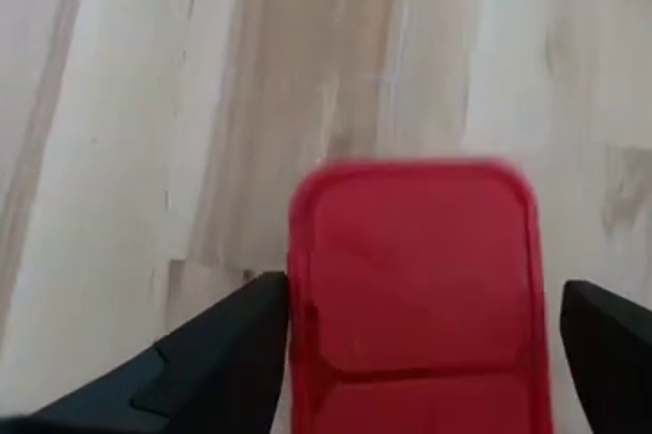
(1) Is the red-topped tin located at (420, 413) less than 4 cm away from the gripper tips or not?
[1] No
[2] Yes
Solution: [2] Yes
